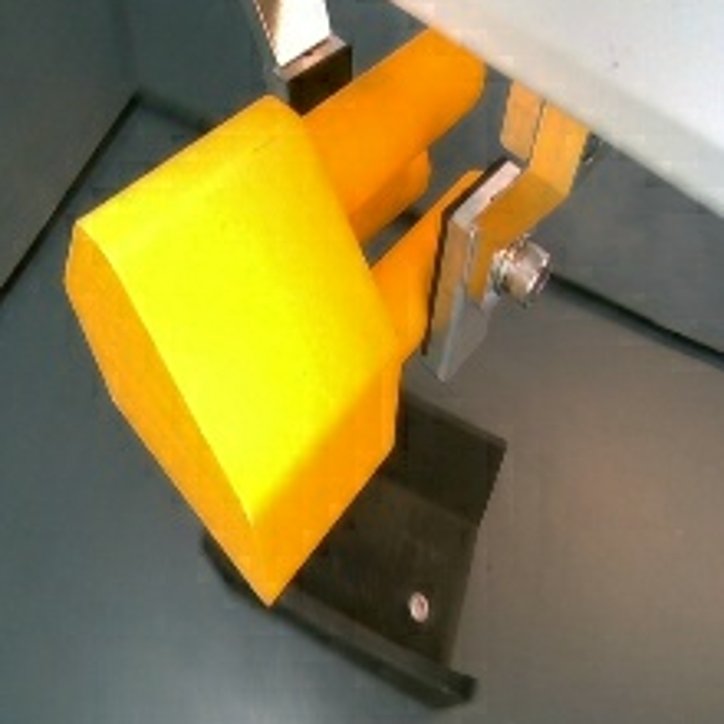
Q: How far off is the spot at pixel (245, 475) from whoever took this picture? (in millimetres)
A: about 86 mm
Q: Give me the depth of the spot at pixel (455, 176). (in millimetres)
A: about 360 mm
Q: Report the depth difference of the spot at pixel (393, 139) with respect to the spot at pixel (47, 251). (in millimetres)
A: about -220 mm
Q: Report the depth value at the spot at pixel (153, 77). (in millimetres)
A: about 396 mm
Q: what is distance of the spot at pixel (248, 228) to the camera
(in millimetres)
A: about 93 mm
